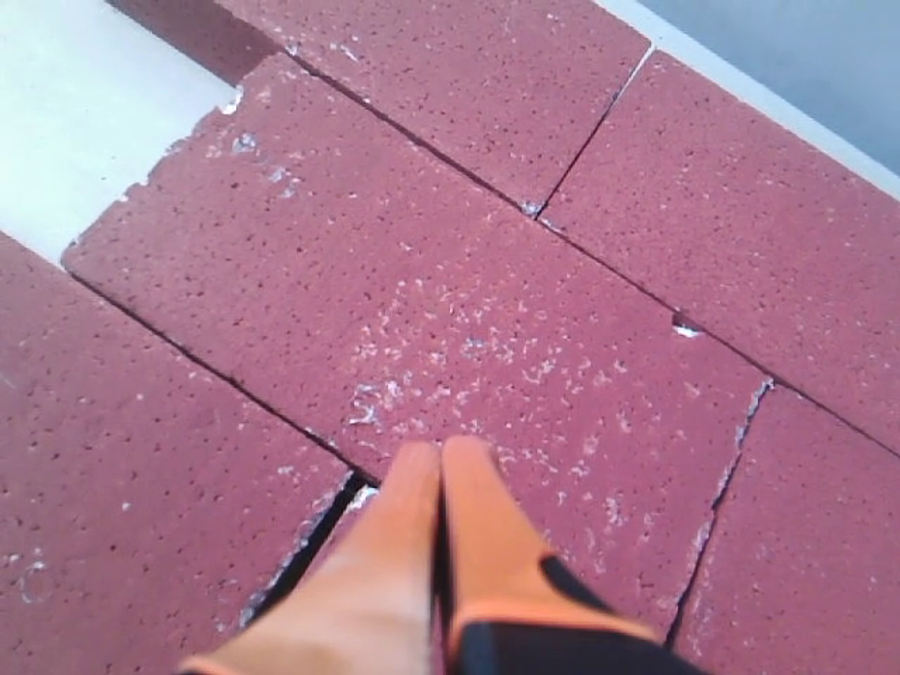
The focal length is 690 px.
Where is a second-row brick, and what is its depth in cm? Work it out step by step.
Location: (423, 296)
Edge pixels: (164, 159), (708, 515)
Apparent span = √((708 - 164)² + (515 - 159)²) = 650 px
Real span ≈ 23.2 cm
Depth = focal length × real span / apparent span = 690 × 23.2 / 650 = 24.6 cm
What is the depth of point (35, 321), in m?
0.225
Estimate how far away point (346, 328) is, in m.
0.244
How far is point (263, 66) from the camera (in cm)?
27.7
